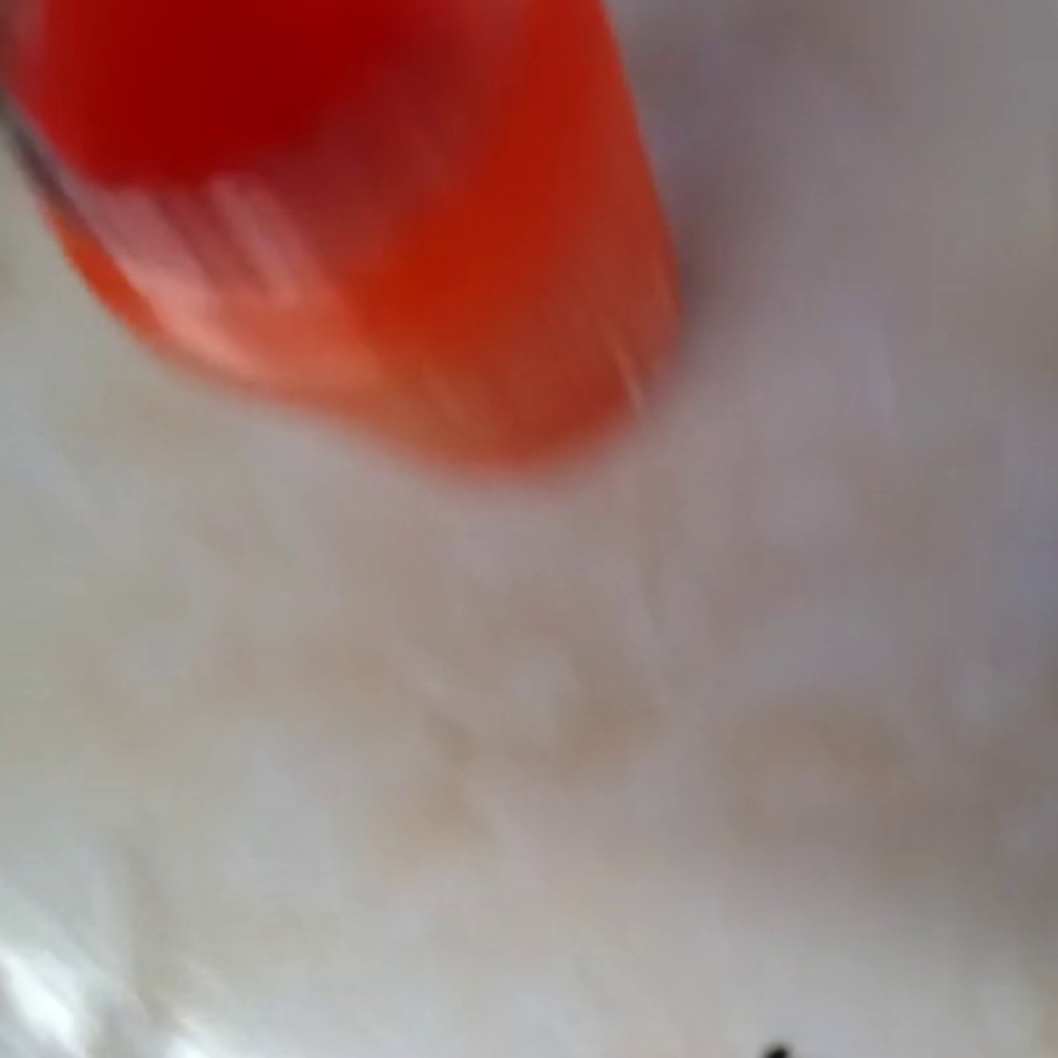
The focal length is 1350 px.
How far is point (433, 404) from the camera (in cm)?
12.9
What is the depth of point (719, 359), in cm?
19.3
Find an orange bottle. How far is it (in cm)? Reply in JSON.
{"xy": [311, 80], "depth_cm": 9.4}
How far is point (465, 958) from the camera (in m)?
0.185
